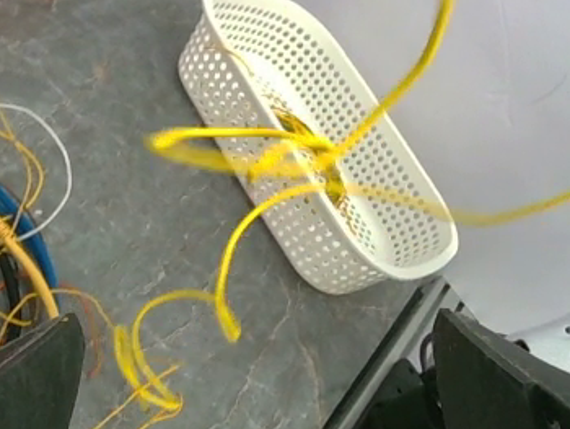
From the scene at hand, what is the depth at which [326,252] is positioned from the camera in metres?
0.579

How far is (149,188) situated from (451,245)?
33.0 centimetres

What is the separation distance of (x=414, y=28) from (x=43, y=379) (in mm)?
716

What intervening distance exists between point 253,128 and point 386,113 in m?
0.268

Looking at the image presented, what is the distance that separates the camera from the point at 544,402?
0.092 metres

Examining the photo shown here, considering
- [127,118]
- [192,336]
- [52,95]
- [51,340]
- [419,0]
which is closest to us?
[51,340]

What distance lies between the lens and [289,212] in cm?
59.2

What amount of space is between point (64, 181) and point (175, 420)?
0.642 ft

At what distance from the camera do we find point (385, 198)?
2.514ft

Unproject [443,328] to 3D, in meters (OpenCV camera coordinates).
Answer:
(0.035, 0.025, 0.141)

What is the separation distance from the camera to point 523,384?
0.099 metres

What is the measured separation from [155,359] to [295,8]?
481 mm

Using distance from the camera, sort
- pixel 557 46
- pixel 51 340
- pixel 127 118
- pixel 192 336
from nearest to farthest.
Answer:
pixel 51 340 → pixel 192 336 → pixel 127 118 → pixel 557 46

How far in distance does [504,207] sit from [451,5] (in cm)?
24.2

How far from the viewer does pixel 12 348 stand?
0.117m

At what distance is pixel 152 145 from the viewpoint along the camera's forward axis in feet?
1.890

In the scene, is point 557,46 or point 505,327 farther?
point 505,327

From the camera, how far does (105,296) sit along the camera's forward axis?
44.6 centimetres

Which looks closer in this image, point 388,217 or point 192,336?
point 192,336

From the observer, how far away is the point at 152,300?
1.555 ft

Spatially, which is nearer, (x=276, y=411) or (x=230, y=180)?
(x=276, y=411)

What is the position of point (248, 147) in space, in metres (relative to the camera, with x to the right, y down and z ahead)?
(-0.035, -0.062, 0.607)

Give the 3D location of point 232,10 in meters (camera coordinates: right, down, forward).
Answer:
(-0.058, -0.218, 0.696)
